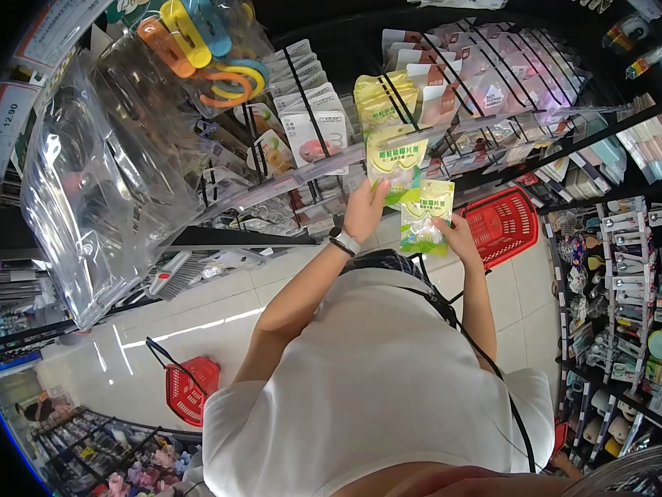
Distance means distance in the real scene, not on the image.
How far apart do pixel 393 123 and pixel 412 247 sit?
27.2 cm

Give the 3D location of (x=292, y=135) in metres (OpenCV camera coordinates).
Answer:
(-0.070, -0.197, 0.412)

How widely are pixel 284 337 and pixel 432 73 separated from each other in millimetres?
539

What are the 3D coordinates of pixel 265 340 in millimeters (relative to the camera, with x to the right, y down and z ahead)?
(-100, 137, 357)

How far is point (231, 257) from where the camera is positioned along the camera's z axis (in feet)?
2.923

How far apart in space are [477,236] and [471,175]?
1.292 feet

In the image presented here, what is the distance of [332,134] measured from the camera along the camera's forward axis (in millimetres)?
411

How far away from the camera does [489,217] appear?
55.02 inches

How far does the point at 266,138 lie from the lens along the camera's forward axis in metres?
0.395

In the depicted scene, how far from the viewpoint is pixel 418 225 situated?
0.525 m

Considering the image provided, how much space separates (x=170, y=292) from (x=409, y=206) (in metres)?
0.952

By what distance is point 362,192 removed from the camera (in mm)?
405

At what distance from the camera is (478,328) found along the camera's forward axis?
0.414 metres

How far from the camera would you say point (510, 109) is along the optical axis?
44.1 cm

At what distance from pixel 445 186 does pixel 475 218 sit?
110.0cm

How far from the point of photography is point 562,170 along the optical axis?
34.49 inches

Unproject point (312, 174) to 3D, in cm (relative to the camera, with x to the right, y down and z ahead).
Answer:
(-2.6, -10.2, 34.2)

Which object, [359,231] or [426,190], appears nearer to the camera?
[359,231]

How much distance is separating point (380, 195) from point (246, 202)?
0.720ft
